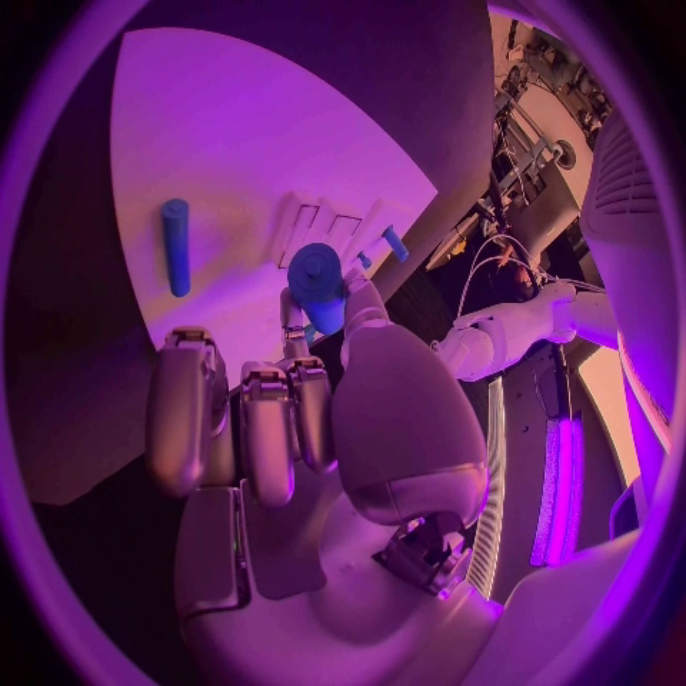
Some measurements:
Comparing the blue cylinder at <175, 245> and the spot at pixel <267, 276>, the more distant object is the spot at pixel <267, 276>.
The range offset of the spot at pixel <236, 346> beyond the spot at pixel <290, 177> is 13 cm.
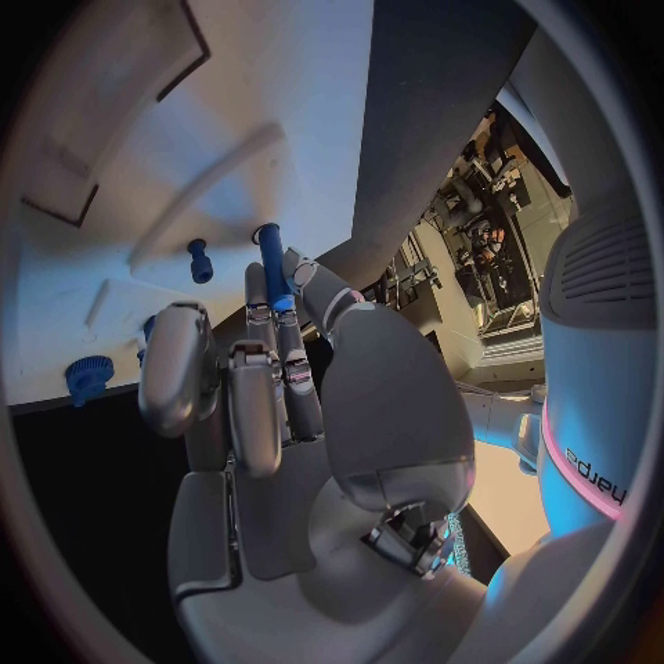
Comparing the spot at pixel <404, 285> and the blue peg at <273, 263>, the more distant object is the spot at pixel <404, 285>.
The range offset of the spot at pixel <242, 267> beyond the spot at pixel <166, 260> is 6 cm.
